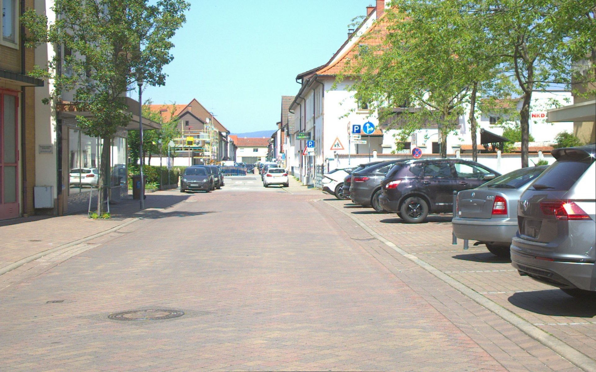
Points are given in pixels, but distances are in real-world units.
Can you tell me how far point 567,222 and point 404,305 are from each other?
98.0 inches

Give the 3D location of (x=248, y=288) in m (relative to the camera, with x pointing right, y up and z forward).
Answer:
(-0.59, -1.30, 13.10)

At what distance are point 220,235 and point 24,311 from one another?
37.5ft

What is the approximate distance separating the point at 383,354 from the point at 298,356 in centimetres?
69

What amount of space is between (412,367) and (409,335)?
4.78 feet

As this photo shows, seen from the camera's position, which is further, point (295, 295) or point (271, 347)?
point (295, 295)

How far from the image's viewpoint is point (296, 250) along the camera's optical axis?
62.6ft

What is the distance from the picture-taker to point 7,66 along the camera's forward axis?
2766 cm

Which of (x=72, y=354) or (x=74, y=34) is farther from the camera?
(x=74, y=34)

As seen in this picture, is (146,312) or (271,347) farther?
(146,312)

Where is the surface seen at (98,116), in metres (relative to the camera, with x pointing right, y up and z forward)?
(-6.40, 2.13, 34.49)

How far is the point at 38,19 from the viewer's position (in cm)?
2884

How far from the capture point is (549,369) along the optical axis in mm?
7882

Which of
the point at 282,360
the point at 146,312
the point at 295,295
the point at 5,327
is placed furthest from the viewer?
the point at 295,295

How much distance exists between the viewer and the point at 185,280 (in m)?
14.2

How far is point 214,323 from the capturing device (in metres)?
10.4

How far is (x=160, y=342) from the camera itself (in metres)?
9.23

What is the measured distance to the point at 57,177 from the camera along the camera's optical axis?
30758 millimetres

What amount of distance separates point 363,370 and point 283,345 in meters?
1.21

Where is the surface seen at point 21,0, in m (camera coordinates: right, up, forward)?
(-7.46, 4.92, 28.95)

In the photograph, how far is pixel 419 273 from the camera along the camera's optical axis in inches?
610

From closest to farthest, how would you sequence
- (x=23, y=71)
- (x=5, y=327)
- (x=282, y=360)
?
(x=282, y=360) < (x=5, y=327) < (x=23, y=71)

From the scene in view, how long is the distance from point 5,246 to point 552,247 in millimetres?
12809
